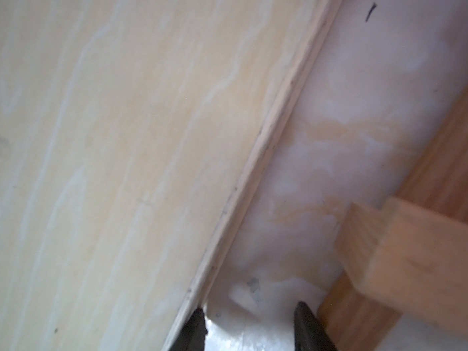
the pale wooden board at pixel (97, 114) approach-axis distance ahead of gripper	1.5 in
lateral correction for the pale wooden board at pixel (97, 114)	2.5 in left
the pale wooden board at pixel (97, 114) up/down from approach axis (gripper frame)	2.9 in up
